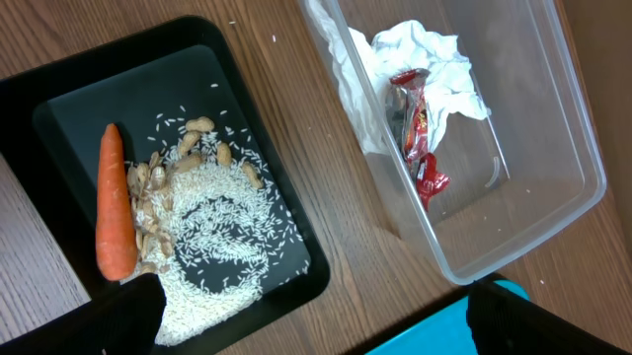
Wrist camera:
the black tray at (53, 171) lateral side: Left.
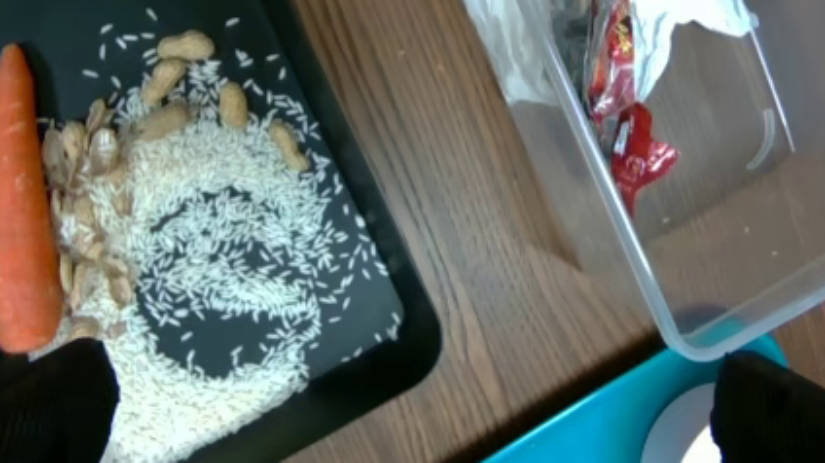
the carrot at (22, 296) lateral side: Left.
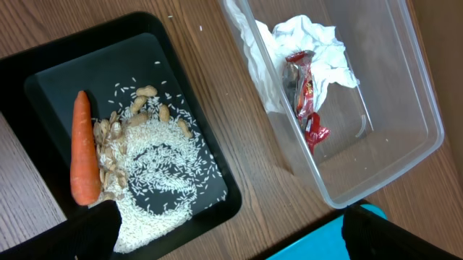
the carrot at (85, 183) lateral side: Left.
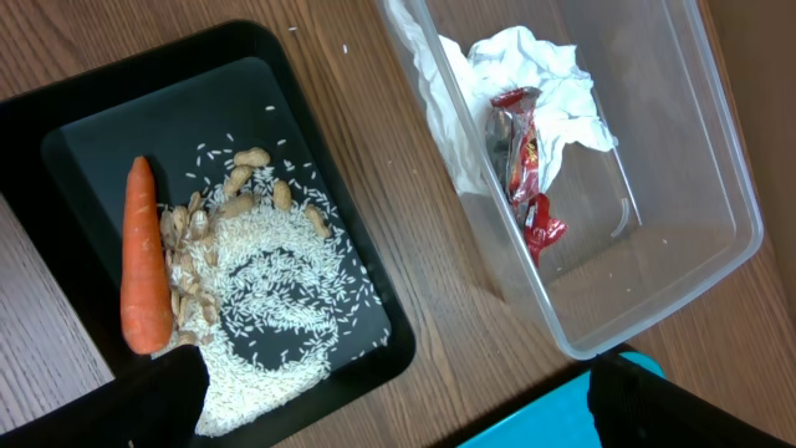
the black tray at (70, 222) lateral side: Left.
